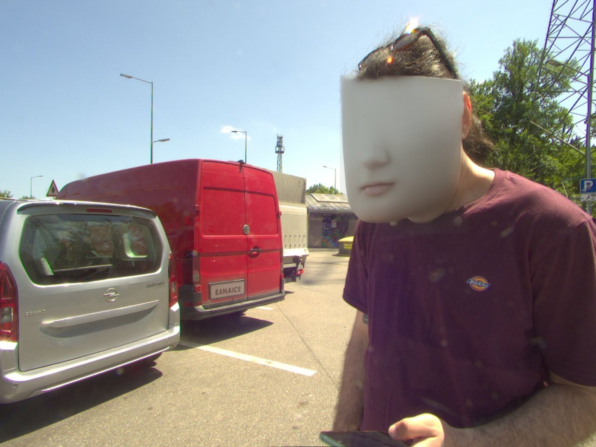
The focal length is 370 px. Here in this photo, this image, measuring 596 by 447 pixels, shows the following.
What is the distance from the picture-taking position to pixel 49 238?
3078 mm

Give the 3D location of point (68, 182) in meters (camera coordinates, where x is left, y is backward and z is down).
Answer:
(5.10, -7.00, -0.78)

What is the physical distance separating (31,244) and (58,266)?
0.40m

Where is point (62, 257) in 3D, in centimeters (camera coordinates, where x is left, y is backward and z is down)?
(219, -291, 27)

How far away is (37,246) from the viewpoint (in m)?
2.91

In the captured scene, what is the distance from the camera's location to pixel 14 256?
8.65ft

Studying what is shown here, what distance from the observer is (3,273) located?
2.57 m

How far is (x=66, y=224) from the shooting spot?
3.05 meters

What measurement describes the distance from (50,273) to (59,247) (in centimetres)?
34

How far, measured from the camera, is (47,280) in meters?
2.76

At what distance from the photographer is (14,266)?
2.63m

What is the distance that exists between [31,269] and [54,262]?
0.39 m

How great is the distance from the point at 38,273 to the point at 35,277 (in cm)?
4

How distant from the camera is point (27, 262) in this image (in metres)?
2.63

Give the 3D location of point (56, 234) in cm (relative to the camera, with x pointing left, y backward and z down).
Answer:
(239, -311, 10)

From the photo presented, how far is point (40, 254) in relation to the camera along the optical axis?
287cm
